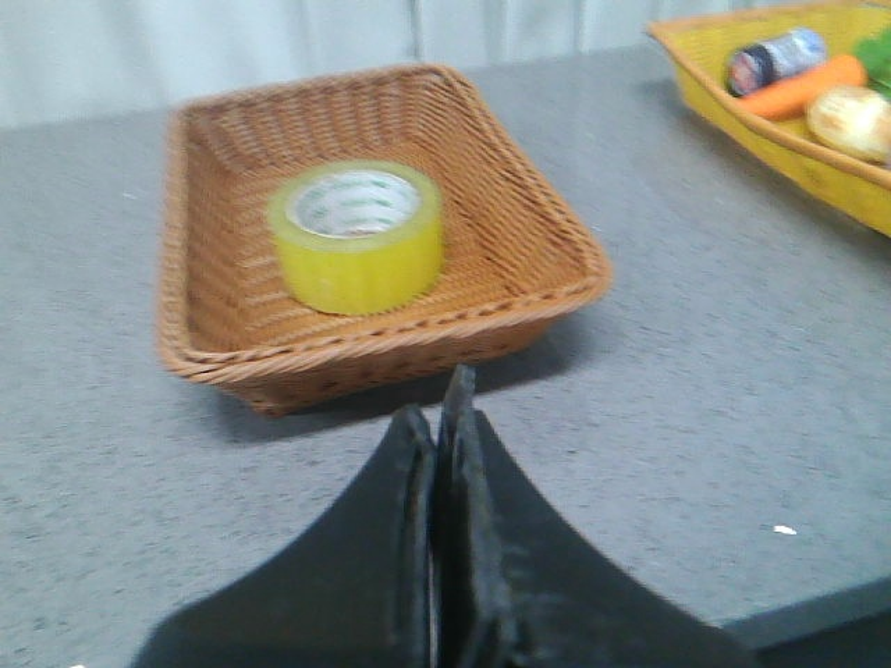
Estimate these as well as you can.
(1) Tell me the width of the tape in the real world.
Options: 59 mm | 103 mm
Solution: 103 mm
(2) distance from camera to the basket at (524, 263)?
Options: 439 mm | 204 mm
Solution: 439 mm
